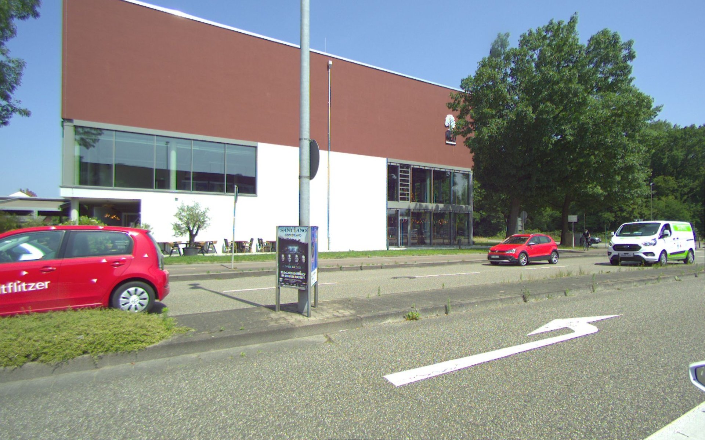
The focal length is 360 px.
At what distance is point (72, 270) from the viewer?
5.34 m

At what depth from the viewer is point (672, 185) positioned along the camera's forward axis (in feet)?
247

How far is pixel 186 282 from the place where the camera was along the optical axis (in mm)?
6080

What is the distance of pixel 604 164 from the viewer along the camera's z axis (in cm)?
2596

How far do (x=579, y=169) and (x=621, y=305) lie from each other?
22727 mm

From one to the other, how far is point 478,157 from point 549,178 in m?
5.69

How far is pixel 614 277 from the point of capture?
9.17 metres

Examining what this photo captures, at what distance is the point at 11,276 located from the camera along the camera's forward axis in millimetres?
4989

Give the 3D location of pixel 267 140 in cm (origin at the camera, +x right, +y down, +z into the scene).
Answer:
(-607, -550, 2514)

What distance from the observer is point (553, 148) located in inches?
966

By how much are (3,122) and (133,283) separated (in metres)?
14.9

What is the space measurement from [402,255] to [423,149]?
52.5ft

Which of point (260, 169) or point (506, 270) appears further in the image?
point (260, 169)

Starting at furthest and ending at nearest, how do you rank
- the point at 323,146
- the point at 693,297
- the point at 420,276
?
the point at 323,146, the point at 420,276, the point at 693,297

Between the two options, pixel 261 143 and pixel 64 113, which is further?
pixel 261 143

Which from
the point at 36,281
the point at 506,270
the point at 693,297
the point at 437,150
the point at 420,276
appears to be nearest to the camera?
the point at 36,281

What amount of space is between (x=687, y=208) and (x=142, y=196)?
87229mm

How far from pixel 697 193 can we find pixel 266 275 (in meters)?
87.8

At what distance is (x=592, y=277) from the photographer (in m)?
9.06

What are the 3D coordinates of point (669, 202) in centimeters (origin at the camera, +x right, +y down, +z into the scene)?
(5754, -362, 6626)

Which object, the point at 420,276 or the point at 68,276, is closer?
the point at 68,276

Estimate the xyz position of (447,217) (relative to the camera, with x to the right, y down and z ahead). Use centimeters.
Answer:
(865, -45, 3375)

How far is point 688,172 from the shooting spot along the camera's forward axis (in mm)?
75981
